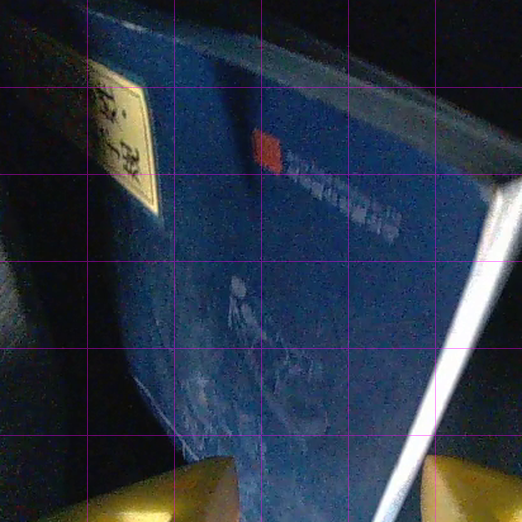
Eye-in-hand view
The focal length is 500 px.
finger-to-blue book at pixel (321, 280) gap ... 4 cm.
